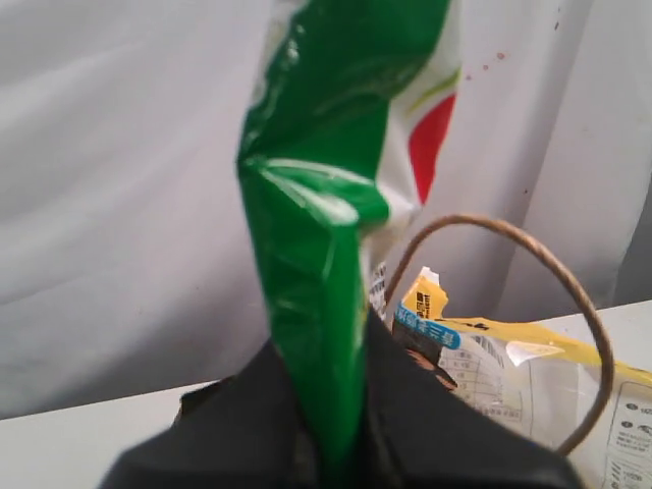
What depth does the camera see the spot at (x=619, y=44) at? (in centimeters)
approx. 58.4 cm
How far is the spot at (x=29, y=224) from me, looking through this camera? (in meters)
approx. 0.627 m
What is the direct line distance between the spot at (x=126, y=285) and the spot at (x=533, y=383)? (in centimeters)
approx. 55.0 cm
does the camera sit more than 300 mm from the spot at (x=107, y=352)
yes
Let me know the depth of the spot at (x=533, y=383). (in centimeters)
approx. 28.9 cm
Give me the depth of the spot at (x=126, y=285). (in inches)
approx. 26.8 in
